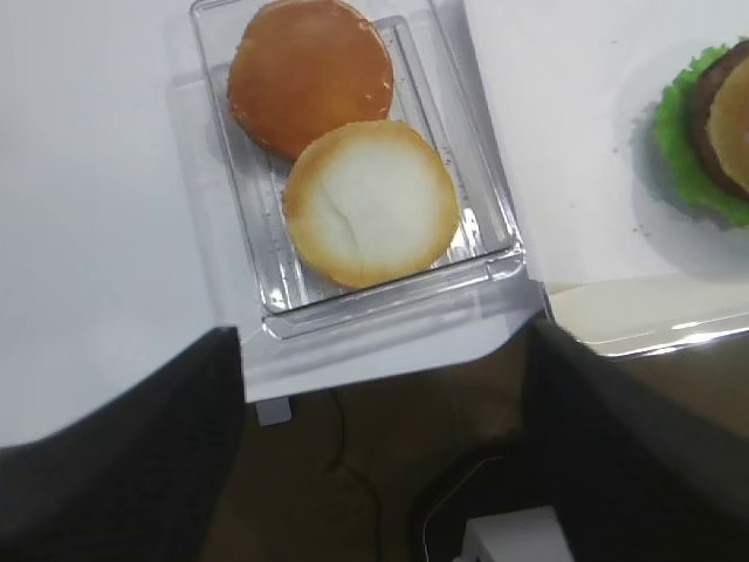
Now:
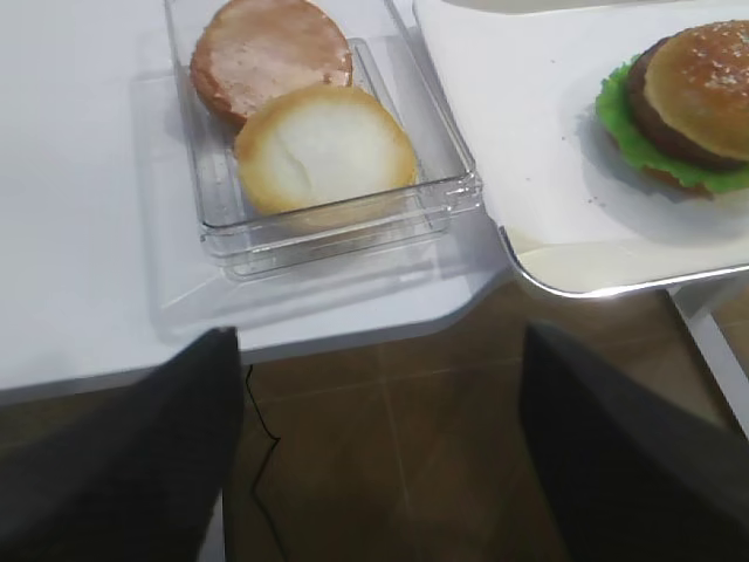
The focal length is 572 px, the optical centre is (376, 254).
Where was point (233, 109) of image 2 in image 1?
[275, 144]
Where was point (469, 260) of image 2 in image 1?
[509, 297]
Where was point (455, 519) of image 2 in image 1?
[488, 379]
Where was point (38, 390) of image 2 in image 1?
hidden
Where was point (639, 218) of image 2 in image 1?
[682, 249]
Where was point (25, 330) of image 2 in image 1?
[116, 372]
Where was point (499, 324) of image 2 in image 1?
hidden
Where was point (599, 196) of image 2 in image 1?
[645, 223]
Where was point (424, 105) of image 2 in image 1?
[469, 110]
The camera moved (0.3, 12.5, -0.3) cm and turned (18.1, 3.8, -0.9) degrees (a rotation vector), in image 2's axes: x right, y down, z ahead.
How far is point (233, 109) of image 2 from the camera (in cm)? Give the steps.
Same point in image 1: (275, 144)
Lens distortion: small
Corrected for the turn = (275, 144) rotated by (-18.1, -3.8, 0.9) degrees = (237, 324)
Shift in y = 324 − 109 = 215 px
Pixels from centre = 324 − 254 = 70 px
Depth = (focal length × move down − pixels from centre × move ahead) / shift = (572 × 12.5 − 70 × (-0.3)) / 215 = (7150 − (-21)) / 215 = 7171 / 215 = 33.4 cm
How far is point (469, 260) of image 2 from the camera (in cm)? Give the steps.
Same point in image 1: (509, 297)
Lens distortion: small
Corrected for the turn = (509, 297) rotated by (-18.1, -3.8, 0.9) degrees = (476, 490)
Shift in y = 490 − 260 = 230 px
Pixels from centre = 490 − 254 = 236 px
Depth = (focal length × move down − pixels from centre × move ahead) / shift = (572 × 12.5 − 236 × (-0.3)) / 230 = (7150 − (-70.8)) / 230 = 7220.8 / 230 = 31.4 cm
